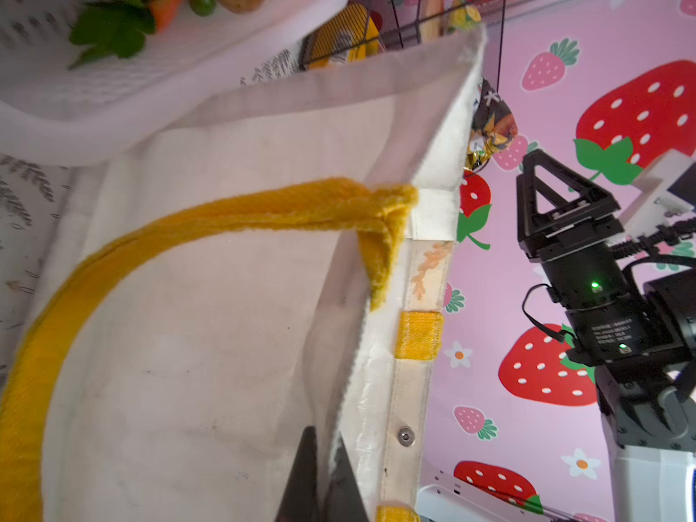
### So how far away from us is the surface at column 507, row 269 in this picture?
About 65.9 cm.

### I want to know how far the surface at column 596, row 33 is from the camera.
About 58.4 cm.

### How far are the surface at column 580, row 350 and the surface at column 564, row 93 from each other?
About 51.7 cm.

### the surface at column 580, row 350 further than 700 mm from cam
No.

